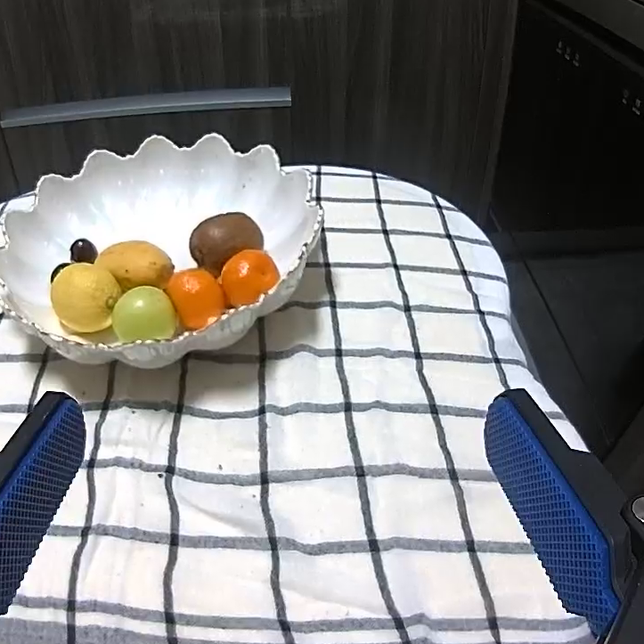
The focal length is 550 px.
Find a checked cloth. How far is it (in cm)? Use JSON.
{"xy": [287, 575], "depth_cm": 26.9}
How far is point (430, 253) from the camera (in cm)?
49.9
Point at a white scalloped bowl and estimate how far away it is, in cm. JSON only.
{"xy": [153, 193], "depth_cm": 55.3}
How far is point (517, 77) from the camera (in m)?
0.88
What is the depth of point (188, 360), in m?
0.41
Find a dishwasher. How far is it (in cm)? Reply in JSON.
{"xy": [633, 125], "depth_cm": 54.0}
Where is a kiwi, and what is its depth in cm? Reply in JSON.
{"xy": [228, 233], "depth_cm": 44.7}
